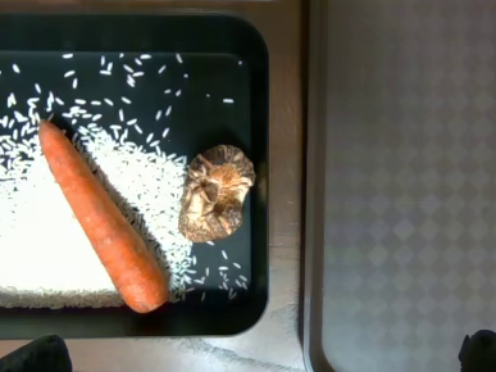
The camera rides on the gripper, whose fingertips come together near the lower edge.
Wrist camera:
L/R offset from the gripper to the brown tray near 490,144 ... right by 15 centimetres
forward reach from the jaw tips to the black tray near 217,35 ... 21 centimetres
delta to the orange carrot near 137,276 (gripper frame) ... left by 8 centimetres, then down by 8 centimetres, then forward by 14 centimetres
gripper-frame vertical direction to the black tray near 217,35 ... up
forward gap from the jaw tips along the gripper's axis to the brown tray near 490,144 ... 21 centimetres
